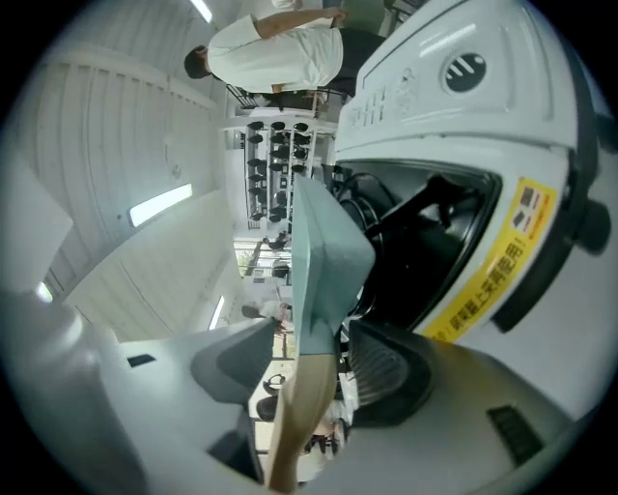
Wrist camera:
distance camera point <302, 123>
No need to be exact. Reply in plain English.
From where the picture was taken, point <302, 123> is about 89 in away.
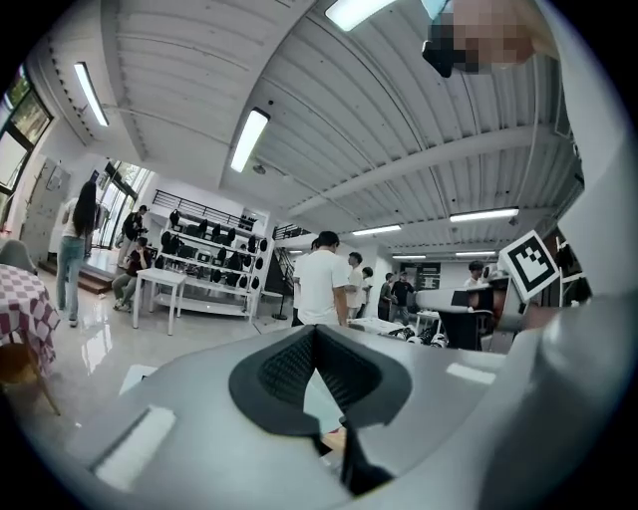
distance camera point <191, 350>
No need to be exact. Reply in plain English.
From where the picture was taken, point <191, 350> is about 52 in away.
